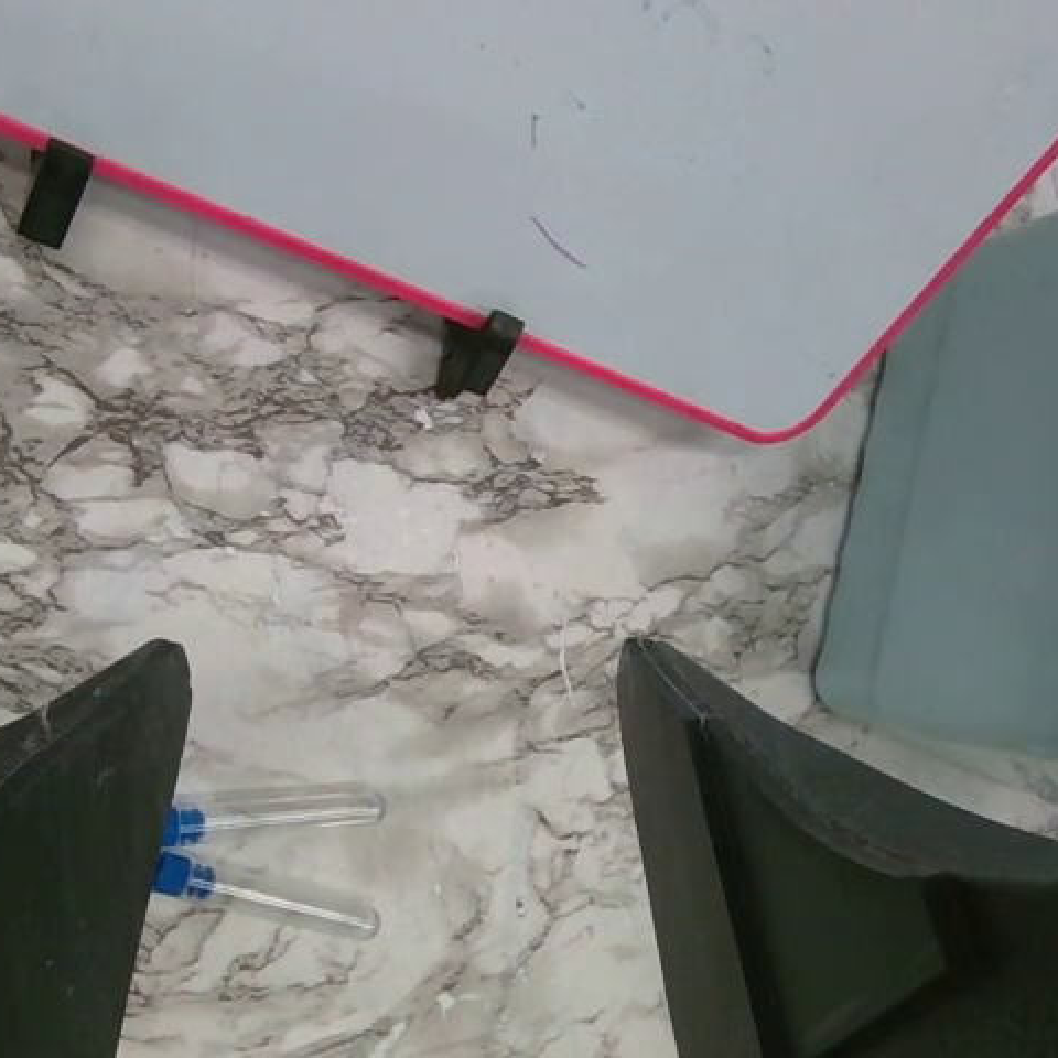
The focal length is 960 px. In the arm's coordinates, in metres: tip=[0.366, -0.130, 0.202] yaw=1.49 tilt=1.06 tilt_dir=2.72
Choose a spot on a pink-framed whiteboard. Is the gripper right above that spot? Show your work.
Pink-framed whiteboard: at (503, 133)
Spot straight below the gripper: (130, 644)
Gap right in the image ≈ 0.091 m
Gap up in the image ≈ 0.161 m
Image right, in the arm's axes = (cos(yaw), sin(yaw)) = (cos(1.49), sin(1.49)) = (0.081, 0.997)
Image up, in the arm's axes = (-sin(yaw), cos(yaw)) = (-0.997, 0.081)
Move = gap right · image right + gap up · image up = 0.091 · (0.081, 0.997) + 0.161 · (-0.997, 0.081) = (-0.153, 0.104) m
Goal = tip + move = (0.366, -0.130) + (-0.153, 0.104) = (0.213, -0.026) m
Length of the move = √((-0.153)² + 0.104²) = 0.185 m
Lined up (within 0.02 m)? 0.185 ≥ 0.02, so no
